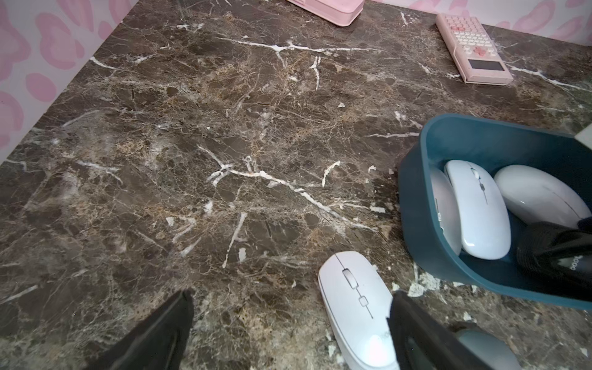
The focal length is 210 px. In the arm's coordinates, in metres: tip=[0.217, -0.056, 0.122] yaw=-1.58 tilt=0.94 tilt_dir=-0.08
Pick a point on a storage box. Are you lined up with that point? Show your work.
Storage box: pixel (496, 144)
Spot straight below the gripper: (277, 298)
Offset right in the picture ≈ 0.251 m
Offset up in the picture ≈ 0.150 m
Picture right, in the arm's axes = (cos(yaw), sin(yaw)) = (cos(-1.58), sin(-1.58)) = (-0.009, -1.000)
Picture up, in the arm's axes = (-sin(yaw), cos(yaw)) = (1.000, -0.009)
Move = offset right × picture right + offset up × picture up = 0.251 × (-0.009, -1.000) + 0.150 × (1.000, -0.009) = (0.148, -0.252) m
New position = tip + move = (0.217, -0.056) + (0.148, -0.252) = (0.365, -0.308) m
Distance to move = √(0.148² + (-0.252)²) = 0.292 m
Lined up (within 0.02 m)? 0.292 ≥ 0.02, so no
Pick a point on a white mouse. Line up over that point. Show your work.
White mouse: pixel (486, 239)
Spot straight below the gripper: (277, 298)
Offset right in the picture ≈ 0.207 m
Offset up in the picture ≈ 0.049 m
Picture right, in the arm's axes = (cos(yaw), sin(yaw)) = (cos(-1.58), sin(-1.58)) = (-0.009, -1.000)
Picture up, in the arm's axes = (-sin(yaw), cos(yaw)) = (1.000, -0.009)
Move = offset right × picture right + offset up × picture up = 0.207 × (-0.009, -1.000) + 0.049 × (1.000, -0.009) = (0.047, -0.207) m
New position = tip + move = (0.217, -0.056) + (0.047, -0.207) = (0.264, -0.263) m
Distance to move = √(0.047² + (-0.207)²) = 0.212 m
Lined up before moving (within 0.02 m)? 0.212 ≥ 0.02, so no
